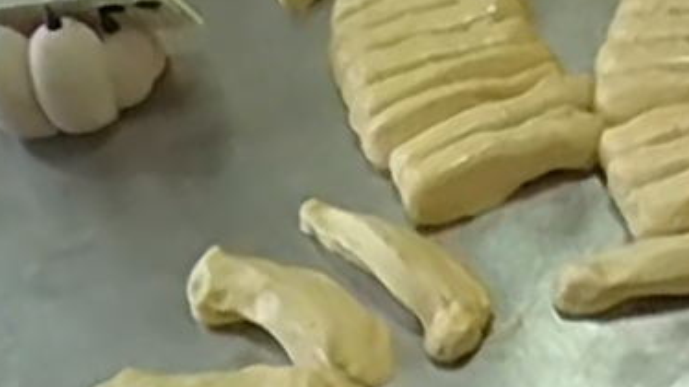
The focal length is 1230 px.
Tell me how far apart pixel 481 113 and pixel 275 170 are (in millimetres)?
143

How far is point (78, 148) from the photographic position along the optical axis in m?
0.818

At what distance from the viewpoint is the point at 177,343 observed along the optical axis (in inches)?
26.49

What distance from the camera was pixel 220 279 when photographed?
66.1 cm

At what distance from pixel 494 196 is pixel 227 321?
0.157m

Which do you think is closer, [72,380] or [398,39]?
[72,380]

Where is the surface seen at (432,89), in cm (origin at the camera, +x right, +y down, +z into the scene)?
(5.1, -6.1, 71.9)

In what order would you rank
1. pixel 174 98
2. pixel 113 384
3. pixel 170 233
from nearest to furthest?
pixel 113 384, pixel 170 233, pixel 174 98

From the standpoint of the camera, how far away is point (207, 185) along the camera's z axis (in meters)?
0.775

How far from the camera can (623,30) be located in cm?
73.1

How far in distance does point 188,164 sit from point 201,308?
14.8 cm

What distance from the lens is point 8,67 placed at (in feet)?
2.546

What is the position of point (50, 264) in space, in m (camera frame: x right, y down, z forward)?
(-0.168, 0.041, 0.735)

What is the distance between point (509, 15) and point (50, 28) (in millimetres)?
278

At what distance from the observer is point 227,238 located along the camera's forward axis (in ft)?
2.375

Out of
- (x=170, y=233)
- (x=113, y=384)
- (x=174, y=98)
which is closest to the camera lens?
(x=113, y=384)

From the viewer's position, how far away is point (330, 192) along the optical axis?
29.16 inches

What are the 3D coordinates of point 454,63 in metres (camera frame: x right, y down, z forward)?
(0.065, -0.077, 0.730)

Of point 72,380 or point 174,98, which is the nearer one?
point 72,380

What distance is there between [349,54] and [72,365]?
24.6 centimetres

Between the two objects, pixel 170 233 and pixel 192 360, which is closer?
pixel 192 360

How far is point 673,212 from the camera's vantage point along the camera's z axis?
0.643 metres

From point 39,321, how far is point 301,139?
195mm
